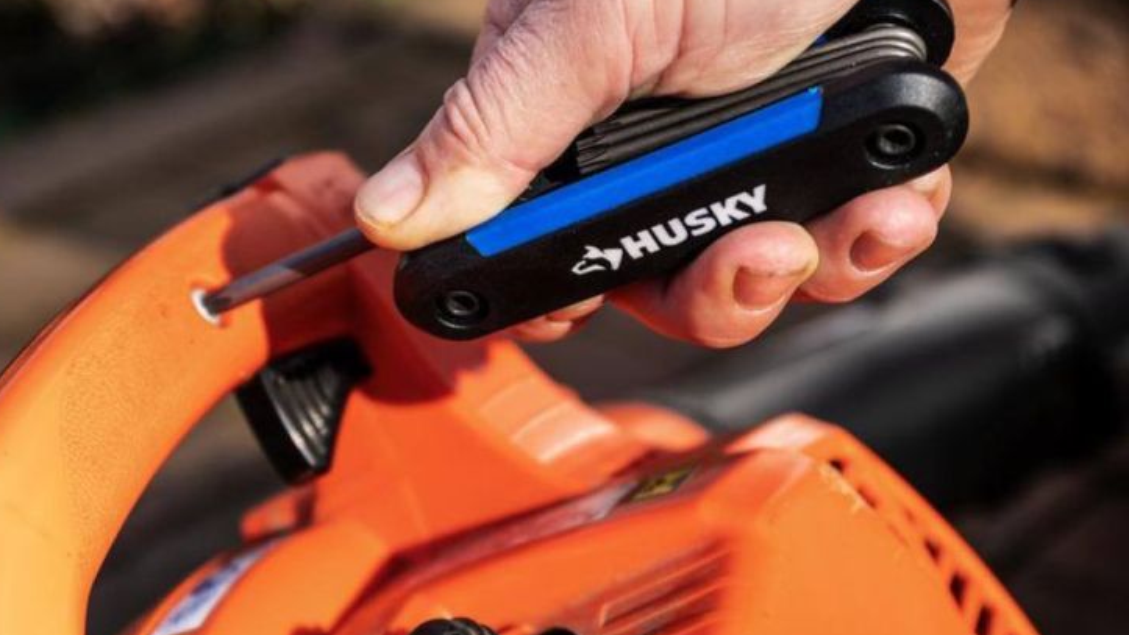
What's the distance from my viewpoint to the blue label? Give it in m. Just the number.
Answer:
0.53
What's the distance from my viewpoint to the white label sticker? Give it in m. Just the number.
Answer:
0.57
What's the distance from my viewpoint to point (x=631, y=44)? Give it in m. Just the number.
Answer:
0.54
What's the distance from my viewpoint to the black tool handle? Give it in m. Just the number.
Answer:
0.53
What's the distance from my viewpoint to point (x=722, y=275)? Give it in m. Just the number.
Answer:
0.54
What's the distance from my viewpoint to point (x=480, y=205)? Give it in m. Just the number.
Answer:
0.53
